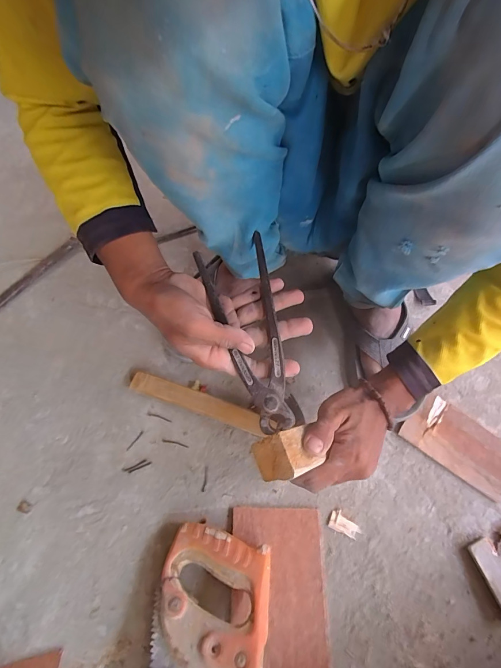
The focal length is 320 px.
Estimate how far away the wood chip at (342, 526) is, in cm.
39.1
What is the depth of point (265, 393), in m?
0.30
